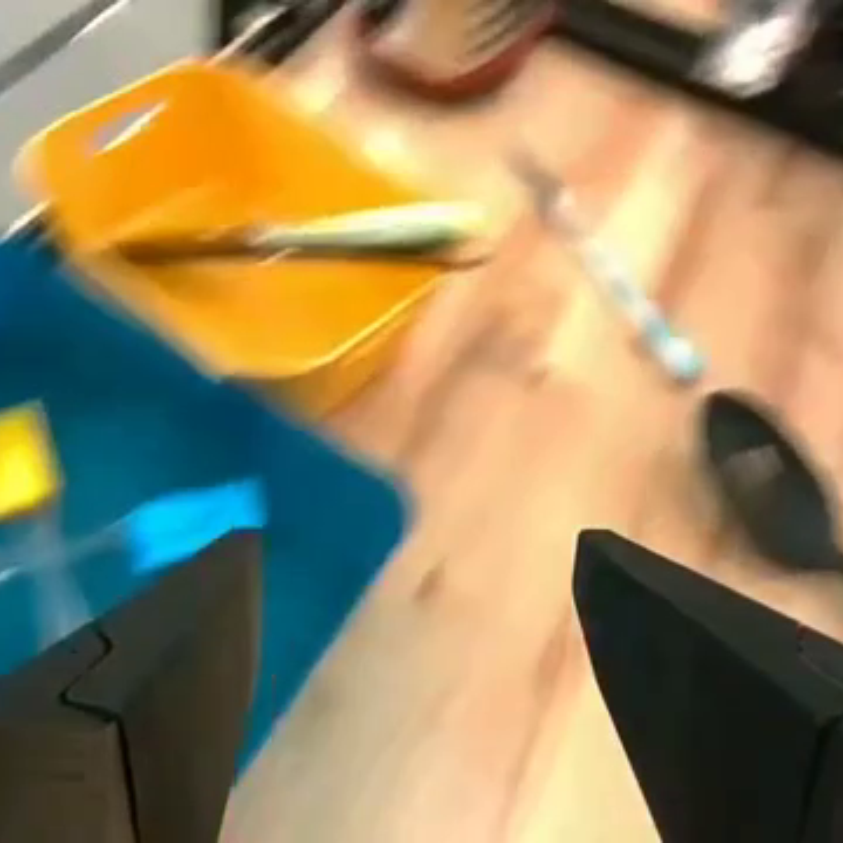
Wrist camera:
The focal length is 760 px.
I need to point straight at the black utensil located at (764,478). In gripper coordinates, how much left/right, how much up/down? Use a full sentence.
It's 21.0 cm to the right and 10.9 cm down in the gripper's frame.
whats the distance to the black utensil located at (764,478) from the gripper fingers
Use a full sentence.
Right now, the black utensil located at (764,478) is 36.4 cm from the gripper tips.
